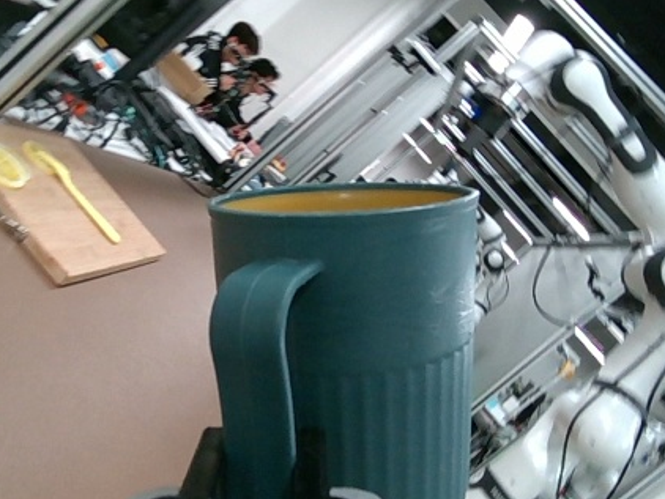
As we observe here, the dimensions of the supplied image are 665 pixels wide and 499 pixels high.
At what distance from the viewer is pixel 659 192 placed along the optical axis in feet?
3.808

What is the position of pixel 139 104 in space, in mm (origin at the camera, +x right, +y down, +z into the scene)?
(-490, -368, 1514)

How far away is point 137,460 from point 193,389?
192 millimetres

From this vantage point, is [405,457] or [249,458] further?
[405,457]

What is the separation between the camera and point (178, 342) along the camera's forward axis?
779 mm

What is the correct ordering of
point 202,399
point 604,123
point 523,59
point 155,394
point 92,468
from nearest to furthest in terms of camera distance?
point 92,468, point 155,394, point 202,399, point 604,123, point 523,59

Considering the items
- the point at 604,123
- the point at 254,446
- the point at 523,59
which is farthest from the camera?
the point at 523,59

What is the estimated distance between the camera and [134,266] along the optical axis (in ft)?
2.717

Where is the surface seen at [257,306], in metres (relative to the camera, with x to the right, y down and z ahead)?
(-0.016, 0.012, 0.127)

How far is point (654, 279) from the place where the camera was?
112.3 centimetres

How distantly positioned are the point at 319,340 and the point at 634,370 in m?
1.145

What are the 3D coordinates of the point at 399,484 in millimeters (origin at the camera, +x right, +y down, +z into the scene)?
(17, 59, 157)

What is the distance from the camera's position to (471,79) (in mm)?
1266

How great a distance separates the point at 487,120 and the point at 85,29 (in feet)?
2.597

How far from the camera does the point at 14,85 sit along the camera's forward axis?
0.718m

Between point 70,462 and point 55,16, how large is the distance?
1.727 feet

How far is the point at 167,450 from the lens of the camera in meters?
0.571

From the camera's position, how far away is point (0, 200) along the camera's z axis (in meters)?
0.610

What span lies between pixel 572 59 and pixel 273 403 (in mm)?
1205

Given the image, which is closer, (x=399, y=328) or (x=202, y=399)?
(x=399, y=328)

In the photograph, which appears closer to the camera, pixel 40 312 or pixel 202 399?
pixel 40 312

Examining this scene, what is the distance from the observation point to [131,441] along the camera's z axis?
20.97 inches
